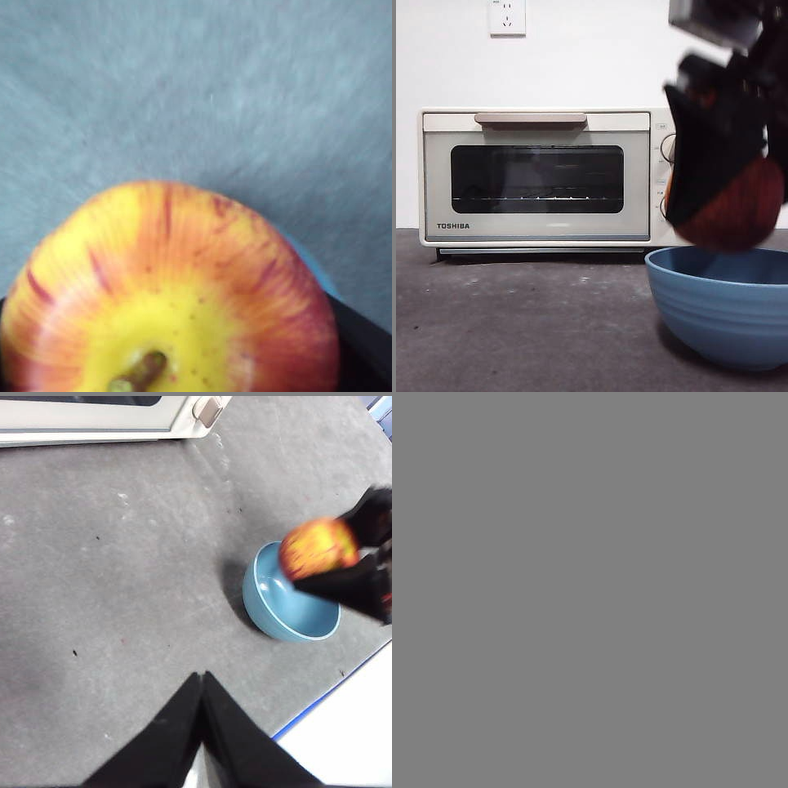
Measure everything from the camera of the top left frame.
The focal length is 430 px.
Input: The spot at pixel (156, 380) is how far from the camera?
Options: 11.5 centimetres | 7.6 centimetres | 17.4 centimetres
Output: 7.6 centimetres
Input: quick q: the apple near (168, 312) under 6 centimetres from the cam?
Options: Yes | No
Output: No
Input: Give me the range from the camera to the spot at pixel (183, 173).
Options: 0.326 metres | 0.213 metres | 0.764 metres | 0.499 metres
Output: 0.213 metres
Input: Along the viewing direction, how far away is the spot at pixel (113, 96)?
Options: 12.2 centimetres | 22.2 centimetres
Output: 22.2 centimetres
